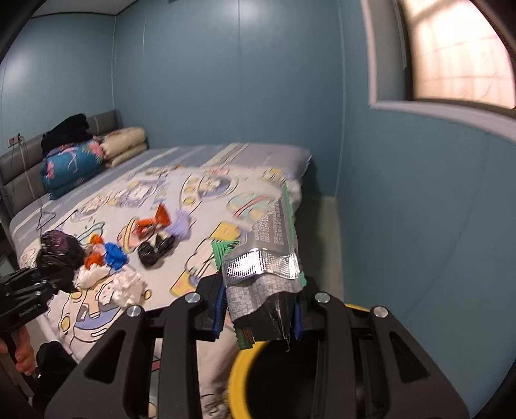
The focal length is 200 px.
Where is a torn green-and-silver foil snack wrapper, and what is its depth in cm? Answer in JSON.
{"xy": [262, 275], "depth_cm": 8.4}
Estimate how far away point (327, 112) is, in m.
1.391
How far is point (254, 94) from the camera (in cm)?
148.1
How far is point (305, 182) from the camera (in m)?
1.752
